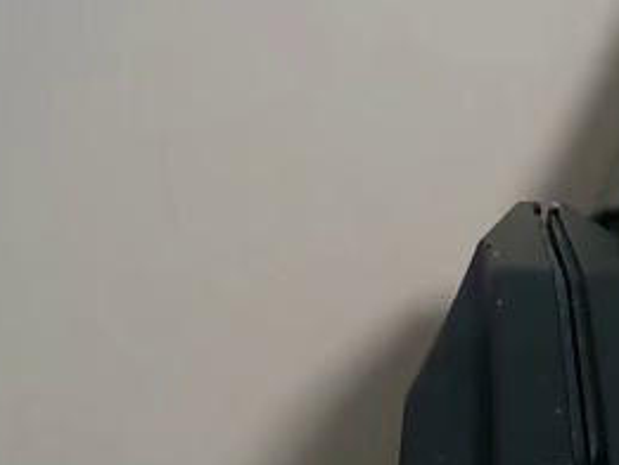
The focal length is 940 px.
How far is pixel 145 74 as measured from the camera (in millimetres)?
162

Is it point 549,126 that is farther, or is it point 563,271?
point 549,126

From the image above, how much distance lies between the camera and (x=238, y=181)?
5.87 inches

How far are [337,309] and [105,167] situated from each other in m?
0.045

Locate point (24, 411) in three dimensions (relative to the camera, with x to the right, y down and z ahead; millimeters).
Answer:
(-37, 23, 131)

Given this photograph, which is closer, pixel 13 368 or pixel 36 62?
pixel 13 368

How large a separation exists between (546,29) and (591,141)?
0.084 feet

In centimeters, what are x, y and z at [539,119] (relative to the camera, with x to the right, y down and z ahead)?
(3.8, -1.9, 15.2)

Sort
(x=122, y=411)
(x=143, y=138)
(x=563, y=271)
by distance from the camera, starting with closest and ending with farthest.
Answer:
(x=563, y=271)
(x=122, y=411)
(x=143, y=138)

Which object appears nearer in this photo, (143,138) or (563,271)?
(563,271)

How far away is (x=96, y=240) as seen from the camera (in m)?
0.145

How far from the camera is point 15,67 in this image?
0.541ft

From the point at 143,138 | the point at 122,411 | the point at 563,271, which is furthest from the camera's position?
the point at 143,138

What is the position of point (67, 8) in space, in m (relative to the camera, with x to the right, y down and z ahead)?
(-0.042, -0.040, 0.172)

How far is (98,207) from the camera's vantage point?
0.148 metres

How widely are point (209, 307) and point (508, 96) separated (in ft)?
0.200

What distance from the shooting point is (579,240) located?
10.6 cm

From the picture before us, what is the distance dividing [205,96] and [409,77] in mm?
34

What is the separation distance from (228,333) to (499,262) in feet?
0.165

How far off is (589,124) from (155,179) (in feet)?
0.233

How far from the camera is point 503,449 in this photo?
3.02 inches

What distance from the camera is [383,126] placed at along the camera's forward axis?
0.503 ft

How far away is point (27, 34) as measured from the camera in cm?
16.9
